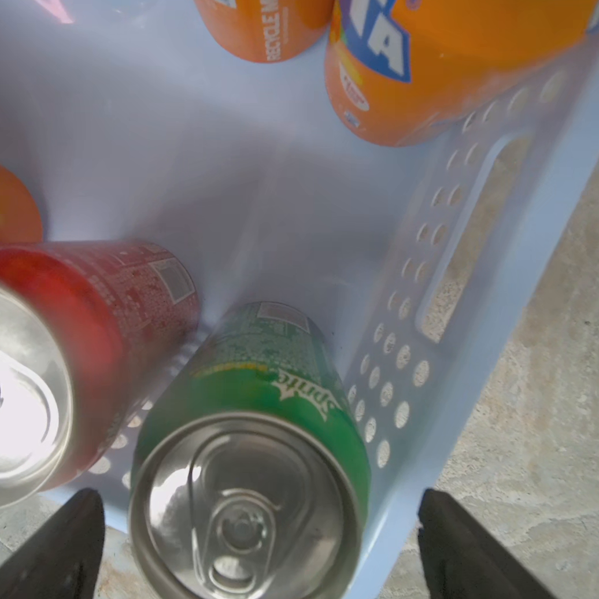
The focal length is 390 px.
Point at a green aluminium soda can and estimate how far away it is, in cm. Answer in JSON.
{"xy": [251, 463], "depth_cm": 9.0}
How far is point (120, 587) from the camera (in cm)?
23.5
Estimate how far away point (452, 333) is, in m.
0.122
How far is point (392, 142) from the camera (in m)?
0.172
